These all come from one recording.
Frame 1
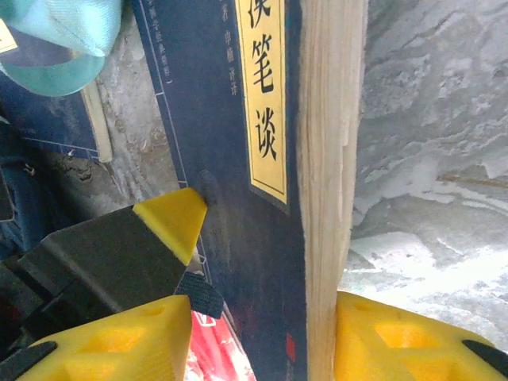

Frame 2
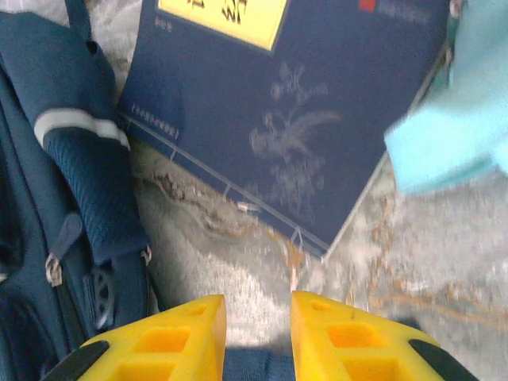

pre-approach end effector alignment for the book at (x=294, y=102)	right: 20mm and up: 44mm
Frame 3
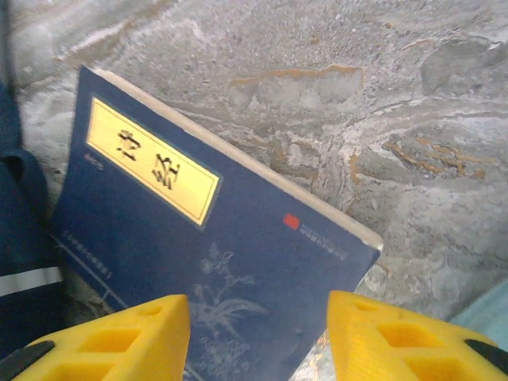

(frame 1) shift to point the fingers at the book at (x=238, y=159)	left: 7mm and up: 34mm
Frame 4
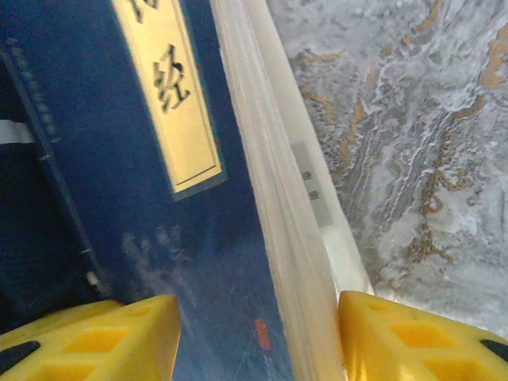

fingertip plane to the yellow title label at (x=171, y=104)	36mm
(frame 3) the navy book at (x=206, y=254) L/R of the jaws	left
